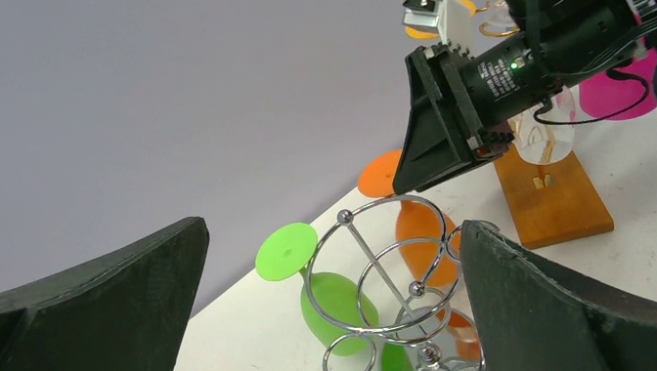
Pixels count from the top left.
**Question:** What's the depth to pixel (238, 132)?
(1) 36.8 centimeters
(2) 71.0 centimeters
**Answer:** 2

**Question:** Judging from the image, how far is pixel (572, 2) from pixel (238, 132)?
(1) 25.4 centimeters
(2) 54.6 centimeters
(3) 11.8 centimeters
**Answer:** 2

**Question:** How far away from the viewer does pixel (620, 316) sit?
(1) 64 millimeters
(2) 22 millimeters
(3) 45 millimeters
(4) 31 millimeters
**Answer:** 1

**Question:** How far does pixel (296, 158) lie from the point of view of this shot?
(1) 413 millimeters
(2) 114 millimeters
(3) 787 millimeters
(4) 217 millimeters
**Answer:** 3

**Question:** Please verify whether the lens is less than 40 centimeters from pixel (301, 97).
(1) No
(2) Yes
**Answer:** 1

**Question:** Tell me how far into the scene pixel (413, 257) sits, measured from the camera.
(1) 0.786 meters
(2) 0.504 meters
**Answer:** 2

